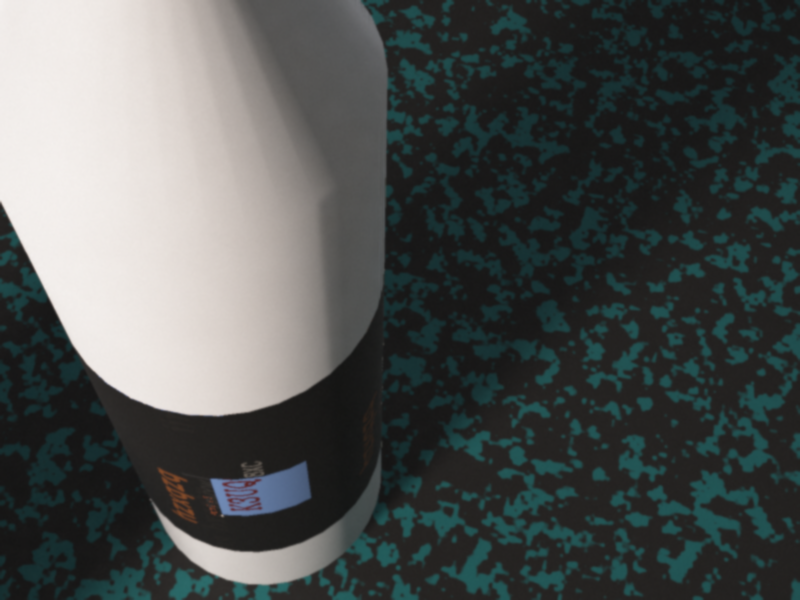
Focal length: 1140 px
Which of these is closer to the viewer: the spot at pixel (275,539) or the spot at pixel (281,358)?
The spot at pixel (281,358).
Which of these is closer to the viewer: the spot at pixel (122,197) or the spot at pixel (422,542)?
The spot at pixel (122,197).
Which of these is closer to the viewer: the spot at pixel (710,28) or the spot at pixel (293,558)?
The spot at pixel (293,558).
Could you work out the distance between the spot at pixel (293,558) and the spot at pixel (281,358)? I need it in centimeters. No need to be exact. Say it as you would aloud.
Fifteen centimetres.
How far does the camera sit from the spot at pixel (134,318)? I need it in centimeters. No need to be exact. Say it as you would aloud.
Twenty-four centimetres.
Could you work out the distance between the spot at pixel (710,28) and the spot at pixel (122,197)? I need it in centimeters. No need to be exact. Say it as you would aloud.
Forty-two centimetres.
